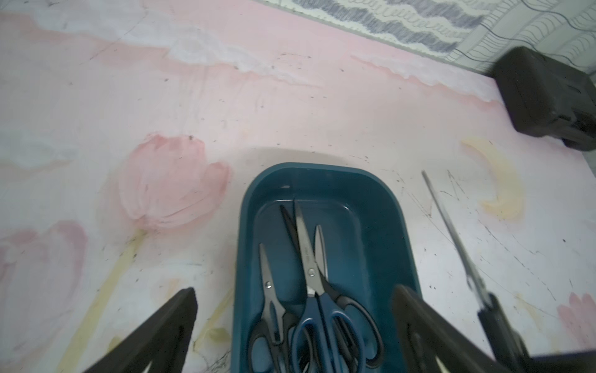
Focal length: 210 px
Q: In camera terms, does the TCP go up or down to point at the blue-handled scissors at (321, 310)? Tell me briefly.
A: Down in the wrist-cam view.
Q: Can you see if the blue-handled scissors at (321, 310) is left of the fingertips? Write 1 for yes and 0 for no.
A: 0
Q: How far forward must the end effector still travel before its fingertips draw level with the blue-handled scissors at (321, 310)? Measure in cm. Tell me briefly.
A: Roughly 6.7 cm ahead of the tips.
